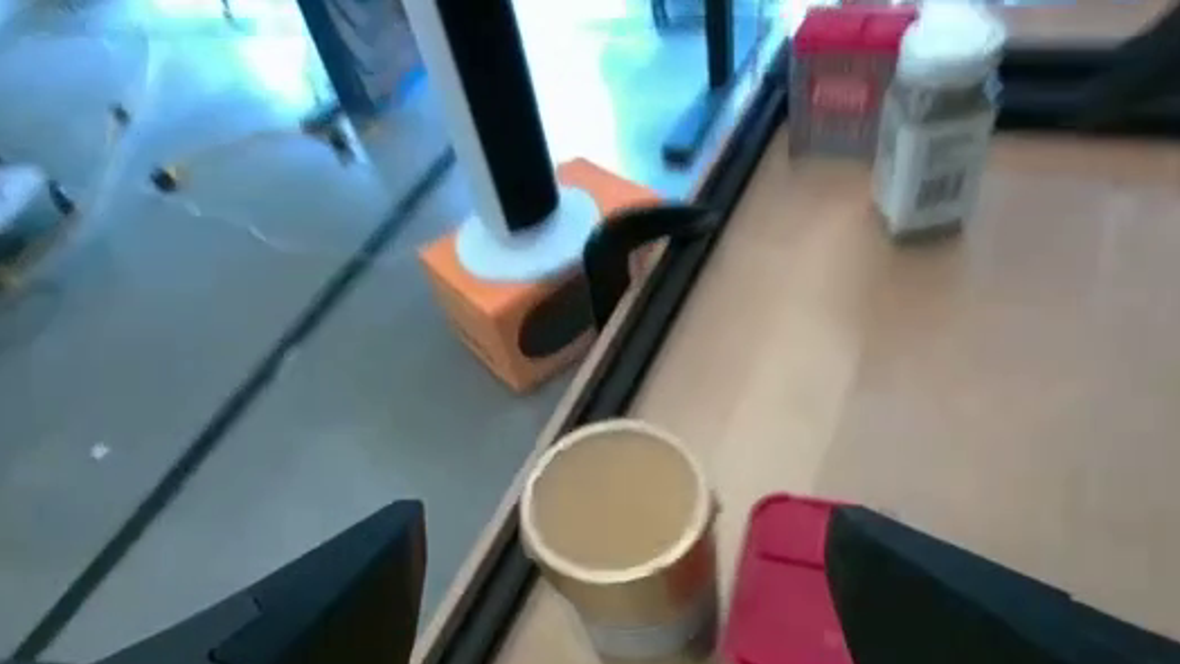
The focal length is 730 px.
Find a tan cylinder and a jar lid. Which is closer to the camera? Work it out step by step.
Tan cylinder: pixel (618, 507), depth ≈ 22.9 cm
Jar lid: pixel (953, 41), depth ≈ 34.5 cm
Compare the depths: 22.9 < 34.5
Closer: tan cylinder
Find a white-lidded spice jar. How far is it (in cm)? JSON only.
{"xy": [937, 111], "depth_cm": 36.0}
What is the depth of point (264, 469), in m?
1.644
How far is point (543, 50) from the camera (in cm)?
258.6
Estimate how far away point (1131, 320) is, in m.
0.345
